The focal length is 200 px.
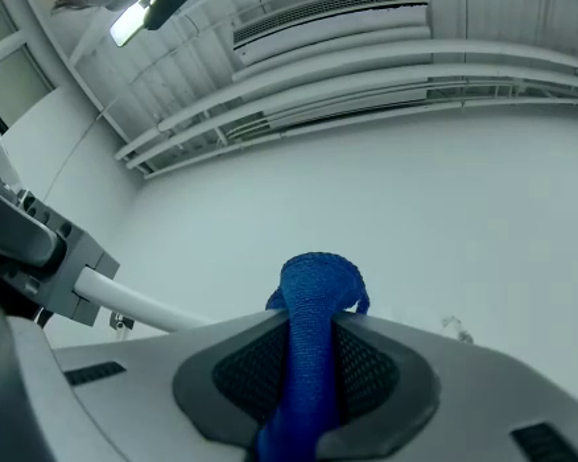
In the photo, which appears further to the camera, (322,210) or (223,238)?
(223,238)

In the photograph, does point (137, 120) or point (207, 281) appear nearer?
point (207, 281)

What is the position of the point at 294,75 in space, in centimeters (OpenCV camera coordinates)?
(1.4, -98.4, 105.6)

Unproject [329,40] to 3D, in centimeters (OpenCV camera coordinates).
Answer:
(21.8, -119.4, 91.3)

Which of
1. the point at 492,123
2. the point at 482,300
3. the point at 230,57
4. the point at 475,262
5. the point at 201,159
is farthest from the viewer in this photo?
the point at 201,159

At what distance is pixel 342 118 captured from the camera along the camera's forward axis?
1.264 m

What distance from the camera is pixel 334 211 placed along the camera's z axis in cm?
97.4

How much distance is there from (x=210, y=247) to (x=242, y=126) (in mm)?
1050

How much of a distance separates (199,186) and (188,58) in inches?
44.87

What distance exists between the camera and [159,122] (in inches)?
61.83

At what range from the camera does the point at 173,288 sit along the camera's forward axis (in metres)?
1.132

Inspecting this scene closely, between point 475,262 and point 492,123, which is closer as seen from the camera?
point 475,262

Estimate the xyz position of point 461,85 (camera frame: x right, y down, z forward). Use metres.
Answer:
(1.175, -1.006, 0.859)

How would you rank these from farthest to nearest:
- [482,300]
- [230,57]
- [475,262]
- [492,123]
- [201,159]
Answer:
[201,159] → [230,57] → [492,123] → [475,262] → [482,300]

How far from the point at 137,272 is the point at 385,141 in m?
2.010

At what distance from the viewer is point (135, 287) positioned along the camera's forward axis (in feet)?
4.234

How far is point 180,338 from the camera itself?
0.072m

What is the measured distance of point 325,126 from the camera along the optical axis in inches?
51.04

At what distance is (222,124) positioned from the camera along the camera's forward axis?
1455mm

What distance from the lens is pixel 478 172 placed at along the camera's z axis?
29.06 inches

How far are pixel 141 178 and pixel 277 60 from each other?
7.302ft

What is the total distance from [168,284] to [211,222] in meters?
0.484

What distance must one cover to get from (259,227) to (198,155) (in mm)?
1298
